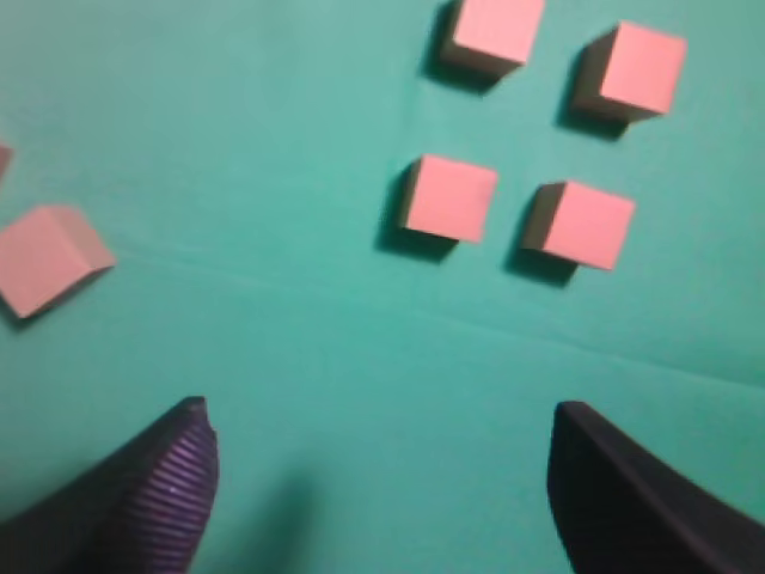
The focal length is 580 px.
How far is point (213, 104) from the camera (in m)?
0.250
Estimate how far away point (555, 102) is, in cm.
26.3
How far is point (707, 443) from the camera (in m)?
0.288
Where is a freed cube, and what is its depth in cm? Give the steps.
Pixel: (630, 71)
Opposite edges: (584, 60), (676, 86)
Apparent size = √((676 - 584)² + (86 - 60)²) = 96 px
Physical size ≈ 3.9 cm
Distance from the camera = focal length · physical size / apparent size = 580 · 3.9 / 96 = 23.6 cm
